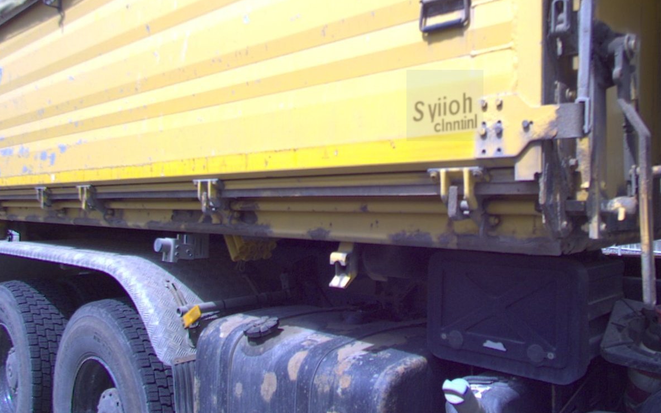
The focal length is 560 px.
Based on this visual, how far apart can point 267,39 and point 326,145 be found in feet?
1.32

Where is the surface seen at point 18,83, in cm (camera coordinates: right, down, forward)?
(-164, -63, 305)

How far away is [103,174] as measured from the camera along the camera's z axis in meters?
2.68

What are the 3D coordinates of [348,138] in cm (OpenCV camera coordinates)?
(6, -22, 183)

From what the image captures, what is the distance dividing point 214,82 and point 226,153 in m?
0.27

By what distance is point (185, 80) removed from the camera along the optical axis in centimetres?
165

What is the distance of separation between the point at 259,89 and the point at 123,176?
855 mm

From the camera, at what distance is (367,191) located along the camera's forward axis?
1.46 meters

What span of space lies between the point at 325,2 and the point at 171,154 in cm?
84

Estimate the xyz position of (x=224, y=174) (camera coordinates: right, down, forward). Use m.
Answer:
(-0.37, -0.11, 2.01)

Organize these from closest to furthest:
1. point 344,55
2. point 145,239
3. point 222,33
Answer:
point 344,55 < point 222,33 < point 145,239

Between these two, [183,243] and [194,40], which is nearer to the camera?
[194,40]

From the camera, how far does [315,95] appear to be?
1.90m

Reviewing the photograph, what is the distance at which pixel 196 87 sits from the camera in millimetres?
2152

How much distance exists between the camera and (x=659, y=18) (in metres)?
1.19

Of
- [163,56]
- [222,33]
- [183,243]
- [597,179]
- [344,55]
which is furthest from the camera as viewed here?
[183,243]

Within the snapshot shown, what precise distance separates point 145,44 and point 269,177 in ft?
2.01

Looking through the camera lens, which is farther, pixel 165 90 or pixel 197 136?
pixel 197 136

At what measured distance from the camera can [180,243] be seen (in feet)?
9.24

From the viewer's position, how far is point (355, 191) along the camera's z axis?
4.82ft

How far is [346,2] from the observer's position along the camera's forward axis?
145cm

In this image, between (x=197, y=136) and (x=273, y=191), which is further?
(x=197, y=136)

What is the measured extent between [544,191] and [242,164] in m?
0.85
